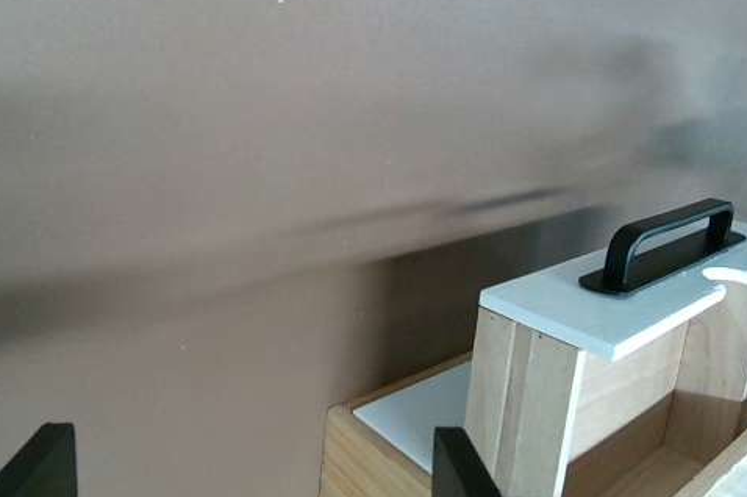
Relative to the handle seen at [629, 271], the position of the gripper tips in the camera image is lower.
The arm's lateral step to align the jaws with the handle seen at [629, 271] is 20.6 cm right.
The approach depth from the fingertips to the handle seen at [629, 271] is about 19.1 cm.
